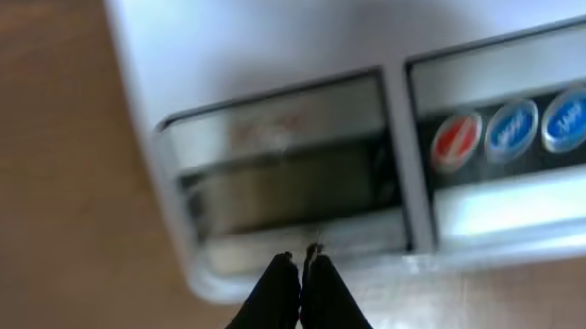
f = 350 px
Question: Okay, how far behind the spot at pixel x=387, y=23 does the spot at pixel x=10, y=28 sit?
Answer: Approximately 4.7 centimetres.

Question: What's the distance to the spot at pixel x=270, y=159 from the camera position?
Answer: Approximately 10.2 centimetres.

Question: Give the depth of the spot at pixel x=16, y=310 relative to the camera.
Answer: Approximately 15.1 centimetres.

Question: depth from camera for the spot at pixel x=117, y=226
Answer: Approximately 13.7 centimetres.

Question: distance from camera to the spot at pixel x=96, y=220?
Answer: Approximately 13.9 centimetres.

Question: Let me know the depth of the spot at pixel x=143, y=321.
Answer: Approximately 14.0 centimetres.

